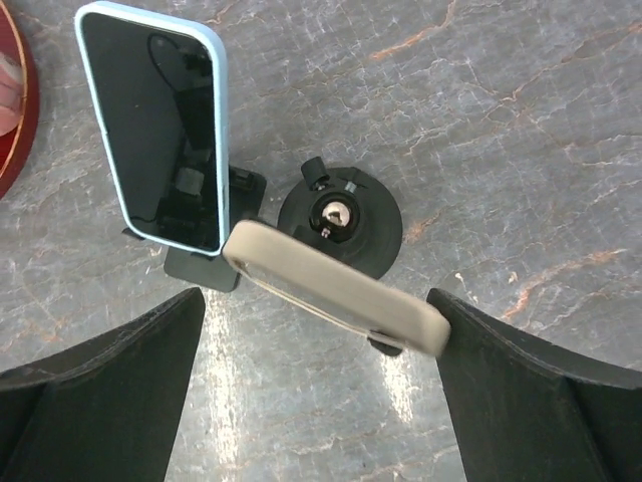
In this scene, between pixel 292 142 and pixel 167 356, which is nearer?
pixel 167 356

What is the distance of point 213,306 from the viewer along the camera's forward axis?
1.205 ft

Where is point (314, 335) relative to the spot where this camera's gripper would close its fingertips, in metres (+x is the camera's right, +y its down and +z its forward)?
(-0.002, 0.065, 0.211)

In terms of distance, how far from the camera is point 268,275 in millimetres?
114

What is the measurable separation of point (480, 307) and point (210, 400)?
0.263 meters

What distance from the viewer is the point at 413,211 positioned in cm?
35.9

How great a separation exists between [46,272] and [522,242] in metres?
0.451

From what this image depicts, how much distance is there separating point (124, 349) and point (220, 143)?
0.149m

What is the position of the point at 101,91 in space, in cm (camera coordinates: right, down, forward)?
(-11.7, -8.1, 20.9)

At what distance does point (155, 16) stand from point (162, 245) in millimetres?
233

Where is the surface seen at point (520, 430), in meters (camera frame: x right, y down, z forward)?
(0.042, 0.039, 0.081)

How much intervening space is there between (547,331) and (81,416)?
0.373 meters

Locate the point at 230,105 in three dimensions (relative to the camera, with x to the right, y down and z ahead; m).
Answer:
(-0.085, -0.130, 0.374)

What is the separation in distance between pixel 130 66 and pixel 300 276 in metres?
0.158

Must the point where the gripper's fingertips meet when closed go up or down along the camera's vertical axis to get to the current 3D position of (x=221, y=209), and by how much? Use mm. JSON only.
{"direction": "up", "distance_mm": 41}

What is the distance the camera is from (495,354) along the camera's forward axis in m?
0.092

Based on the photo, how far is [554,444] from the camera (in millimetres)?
69

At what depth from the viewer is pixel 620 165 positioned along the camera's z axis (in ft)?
1.146

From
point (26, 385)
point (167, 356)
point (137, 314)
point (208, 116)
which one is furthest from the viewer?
point (137, 314)

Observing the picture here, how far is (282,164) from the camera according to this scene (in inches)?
14.50

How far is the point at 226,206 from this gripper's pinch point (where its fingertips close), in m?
0.125

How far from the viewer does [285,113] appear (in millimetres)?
370

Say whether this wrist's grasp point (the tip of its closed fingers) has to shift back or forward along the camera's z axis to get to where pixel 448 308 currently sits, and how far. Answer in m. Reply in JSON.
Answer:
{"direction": "back", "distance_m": 0.025}

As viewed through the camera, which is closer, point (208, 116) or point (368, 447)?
point (208, 116)

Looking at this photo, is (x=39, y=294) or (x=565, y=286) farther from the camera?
(x=39, y=294)

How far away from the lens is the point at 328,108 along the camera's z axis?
368mm

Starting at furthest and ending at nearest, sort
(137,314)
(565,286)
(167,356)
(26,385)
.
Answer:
1. (137,314)
2. (565,286)
3. (167,356)
4. (26,385)
